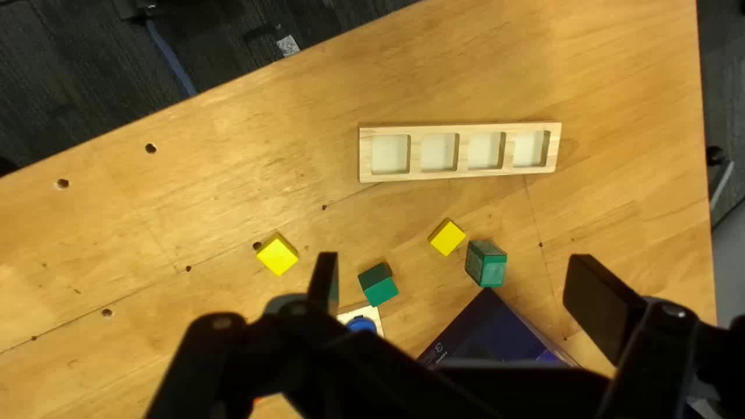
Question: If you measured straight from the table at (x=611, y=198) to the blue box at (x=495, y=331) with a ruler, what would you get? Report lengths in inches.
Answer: Approximately 8.4 in.

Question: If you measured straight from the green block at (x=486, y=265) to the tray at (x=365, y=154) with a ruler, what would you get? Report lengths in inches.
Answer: Approximately 6.7 in.

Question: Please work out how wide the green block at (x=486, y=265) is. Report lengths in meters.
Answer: Approximately 0.044 m.

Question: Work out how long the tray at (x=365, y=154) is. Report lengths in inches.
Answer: Approximately 8.4 in.

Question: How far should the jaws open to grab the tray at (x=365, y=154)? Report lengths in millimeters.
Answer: Approximately 54 mm.

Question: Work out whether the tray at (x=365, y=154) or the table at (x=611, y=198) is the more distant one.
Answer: The table.

